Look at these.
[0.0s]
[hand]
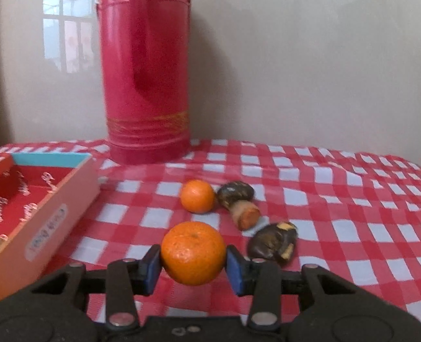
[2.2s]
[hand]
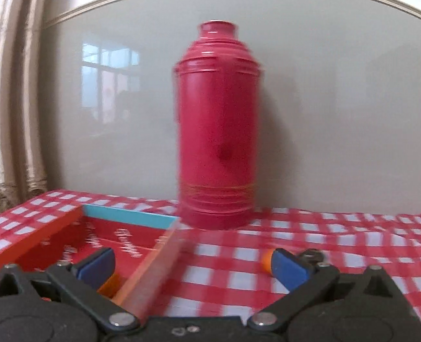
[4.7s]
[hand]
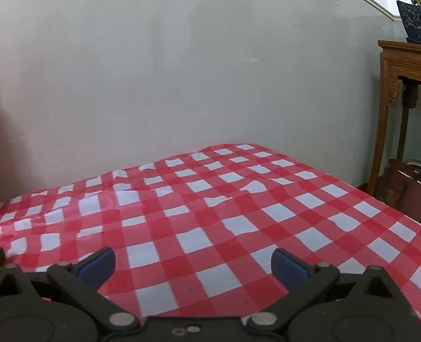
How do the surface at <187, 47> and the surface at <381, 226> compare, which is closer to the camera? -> The surface at <381, 226>
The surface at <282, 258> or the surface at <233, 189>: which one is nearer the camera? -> The surface at <282, 258>
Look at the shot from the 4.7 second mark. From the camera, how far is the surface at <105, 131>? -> Approximately 45 cm
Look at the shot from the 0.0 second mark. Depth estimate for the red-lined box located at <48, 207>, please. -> Approximately 19 cm
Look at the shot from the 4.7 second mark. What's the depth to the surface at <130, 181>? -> Approximately 41 cm
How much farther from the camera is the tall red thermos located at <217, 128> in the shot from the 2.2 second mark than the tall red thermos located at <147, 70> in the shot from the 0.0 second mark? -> 6 cm
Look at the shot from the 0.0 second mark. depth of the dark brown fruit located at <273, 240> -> Approximately 21 cm
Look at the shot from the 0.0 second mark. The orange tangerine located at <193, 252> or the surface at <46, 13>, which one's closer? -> The orange tangerine located at <193, 252>
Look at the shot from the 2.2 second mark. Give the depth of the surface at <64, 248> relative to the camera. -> Approximately 30 cm
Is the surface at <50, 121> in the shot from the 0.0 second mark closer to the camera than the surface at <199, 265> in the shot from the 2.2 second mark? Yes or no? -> No
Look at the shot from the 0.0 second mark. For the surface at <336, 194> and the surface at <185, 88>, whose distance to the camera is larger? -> The surface at <185, 88>
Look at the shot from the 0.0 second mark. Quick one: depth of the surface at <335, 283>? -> Approximately 7 cm
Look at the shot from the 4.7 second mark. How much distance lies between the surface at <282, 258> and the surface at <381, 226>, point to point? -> Approximately 22 cm
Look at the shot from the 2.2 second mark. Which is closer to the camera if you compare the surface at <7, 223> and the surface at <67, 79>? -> The surface at <7, 223>
